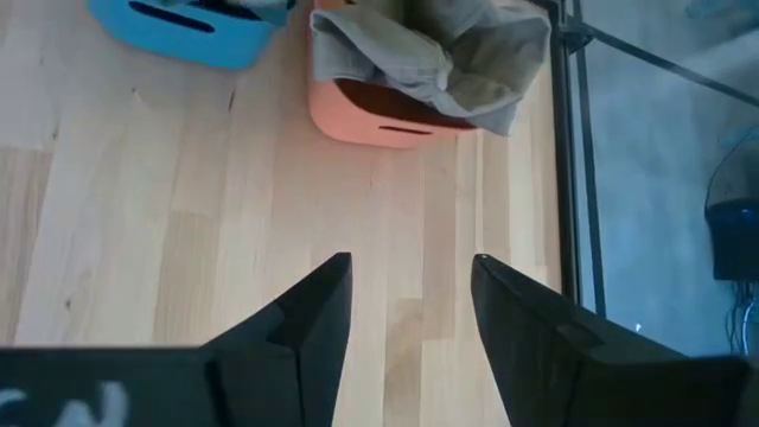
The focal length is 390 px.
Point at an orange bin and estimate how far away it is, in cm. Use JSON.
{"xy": [364, 113], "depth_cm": 34.4}
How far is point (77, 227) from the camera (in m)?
0.333
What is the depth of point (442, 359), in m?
0.470
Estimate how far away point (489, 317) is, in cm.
9.4
